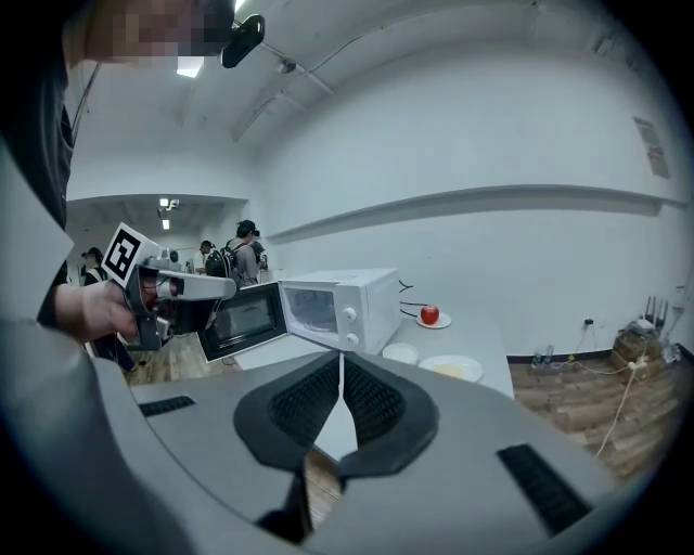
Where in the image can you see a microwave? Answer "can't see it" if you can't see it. [326, 309]
